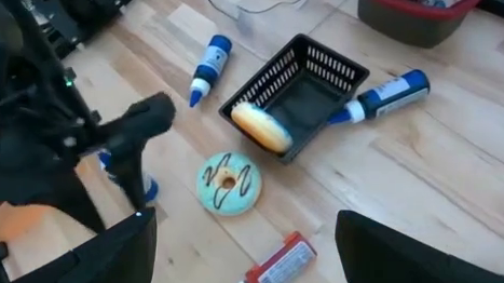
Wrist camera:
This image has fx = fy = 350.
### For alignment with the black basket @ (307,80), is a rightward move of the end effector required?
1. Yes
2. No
1. Yes

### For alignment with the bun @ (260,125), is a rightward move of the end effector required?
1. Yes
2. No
1. Yes

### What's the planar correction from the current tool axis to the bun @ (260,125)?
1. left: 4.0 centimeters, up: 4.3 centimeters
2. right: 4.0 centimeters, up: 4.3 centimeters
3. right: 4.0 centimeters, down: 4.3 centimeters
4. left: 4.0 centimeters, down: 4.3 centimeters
3. right: 4.0 centimeters, down: 4.3 centimeters

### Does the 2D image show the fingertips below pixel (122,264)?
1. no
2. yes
1. no

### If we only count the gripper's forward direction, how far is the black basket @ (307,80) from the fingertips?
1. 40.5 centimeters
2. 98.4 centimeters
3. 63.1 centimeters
1. 40.5 centimeters

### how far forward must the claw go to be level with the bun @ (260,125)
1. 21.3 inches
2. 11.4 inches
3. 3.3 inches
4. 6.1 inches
2. 11.4 inches

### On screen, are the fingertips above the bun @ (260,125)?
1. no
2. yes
1. no

